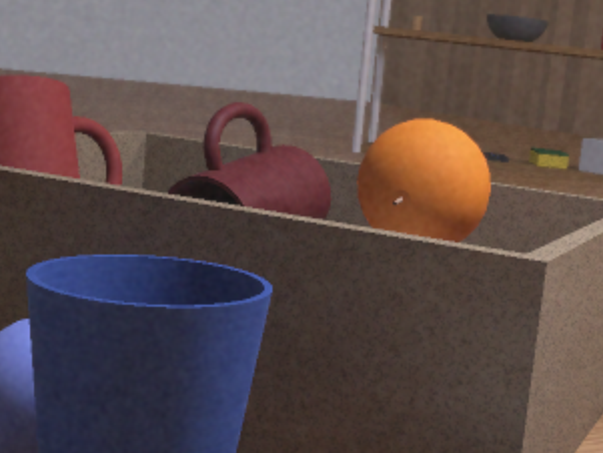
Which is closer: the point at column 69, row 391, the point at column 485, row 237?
the point at column 69, row 391

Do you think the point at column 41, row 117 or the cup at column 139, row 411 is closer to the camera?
the cup at column 139, row 411

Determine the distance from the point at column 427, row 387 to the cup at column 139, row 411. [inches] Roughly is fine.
6 in

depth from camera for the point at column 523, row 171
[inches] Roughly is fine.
91 in

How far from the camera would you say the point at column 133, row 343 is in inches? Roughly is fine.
14 in

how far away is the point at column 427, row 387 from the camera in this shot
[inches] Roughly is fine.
18 in

